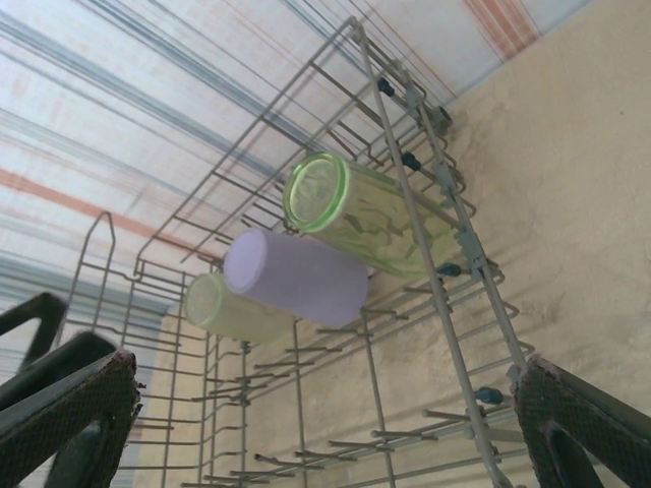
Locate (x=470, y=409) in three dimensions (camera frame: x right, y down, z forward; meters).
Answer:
(0.065, 0.074, 0.176)

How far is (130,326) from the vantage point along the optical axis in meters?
0.918

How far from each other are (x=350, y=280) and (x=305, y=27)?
27.2cm

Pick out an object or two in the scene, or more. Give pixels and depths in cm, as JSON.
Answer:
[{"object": "pale yellow-green cup", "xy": [229, 305], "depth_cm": 41.6}]

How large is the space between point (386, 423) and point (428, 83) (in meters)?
0.386

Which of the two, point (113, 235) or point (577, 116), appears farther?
point (113, 235)

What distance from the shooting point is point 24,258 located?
2.555 feet

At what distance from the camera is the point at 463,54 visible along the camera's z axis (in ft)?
1.490

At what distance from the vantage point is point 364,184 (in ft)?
0.938

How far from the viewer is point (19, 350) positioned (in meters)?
0.768

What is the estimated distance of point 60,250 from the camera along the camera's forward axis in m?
0.760

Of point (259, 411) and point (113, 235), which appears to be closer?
point (259, 411)

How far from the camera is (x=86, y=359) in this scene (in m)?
0.153

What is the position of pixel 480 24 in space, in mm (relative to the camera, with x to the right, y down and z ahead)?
(169, -233, 426)

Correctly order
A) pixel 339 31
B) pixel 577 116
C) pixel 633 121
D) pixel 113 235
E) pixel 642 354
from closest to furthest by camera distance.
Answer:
pixel 642 354, pixel 633 121, pixel 577 116, pixel 339 31, pixel 113 235

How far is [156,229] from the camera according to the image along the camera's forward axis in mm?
717

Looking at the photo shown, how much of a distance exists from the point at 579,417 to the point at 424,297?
1.114 feet

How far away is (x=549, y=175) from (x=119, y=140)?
524 mm
